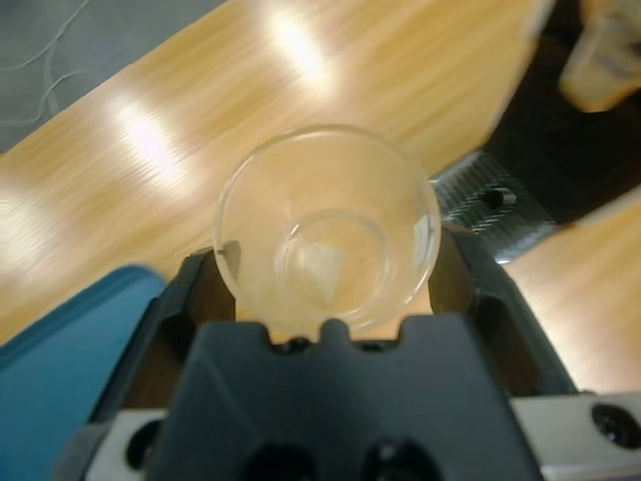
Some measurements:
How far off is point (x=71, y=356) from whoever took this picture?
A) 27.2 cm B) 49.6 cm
A
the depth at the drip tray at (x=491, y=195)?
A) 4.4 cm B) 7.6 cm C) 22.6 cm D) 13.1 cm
C
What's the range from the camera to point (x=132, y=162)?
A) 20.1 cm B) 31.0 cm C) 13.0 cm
B
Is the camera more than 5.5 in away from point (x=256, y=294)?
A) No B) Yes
A
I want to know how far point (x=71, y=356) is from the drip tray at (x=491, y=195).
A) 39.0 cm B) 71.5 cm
A
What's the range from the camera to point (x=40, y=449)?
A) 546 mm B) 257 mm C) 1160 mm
B
